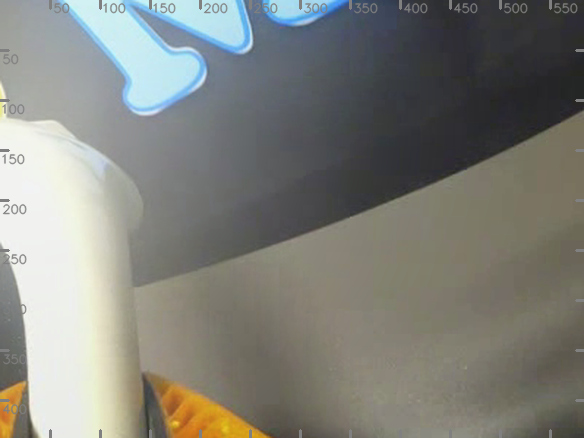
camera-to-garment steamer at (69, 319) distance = 11 centimeters
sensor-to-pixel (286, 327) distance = 27 centimeters
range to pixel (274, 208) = 64 centimeters
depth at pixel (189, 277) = 33 centimeters
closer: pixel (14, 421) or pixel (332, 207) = pixel (14, 421)
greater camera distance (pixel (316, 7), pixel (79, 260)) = pixel (316, 7)
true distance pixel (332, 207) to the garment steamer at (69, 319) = 55 centimeters
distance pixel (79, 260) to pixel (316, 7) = 44 centimeters
